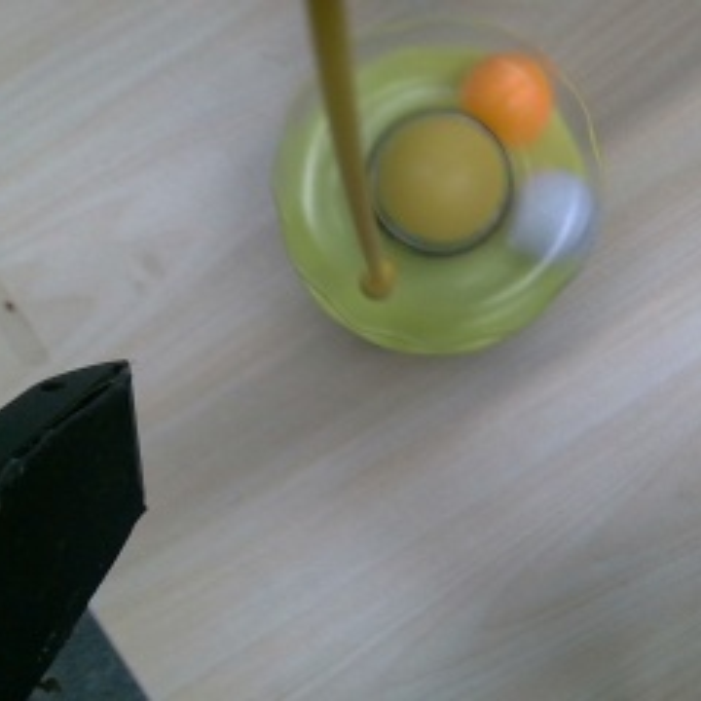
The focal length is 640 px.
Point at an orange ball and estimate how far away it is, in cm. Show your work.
Position in the image: (506, 97)
Endpoints: (475, 64), (546, 125)
Size in pixels = sqrt((546 - 475)**2 + (125 - 64)**2) = 94 px
Physical size ~ 2.3 cm
Depth = focal length * physical size / size in pixels = 640 * 2.3 / 94 = 15.7 cm
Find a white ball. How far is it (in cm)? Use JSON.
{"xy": [553, 217], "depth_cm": 16.3}
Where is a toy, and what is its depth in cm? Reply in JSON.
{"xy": [436, 197], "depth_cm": 15.4}
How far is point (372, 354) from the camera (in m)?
0.218
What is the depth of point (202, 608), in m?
0.220
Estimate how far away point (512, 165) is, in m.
0.161
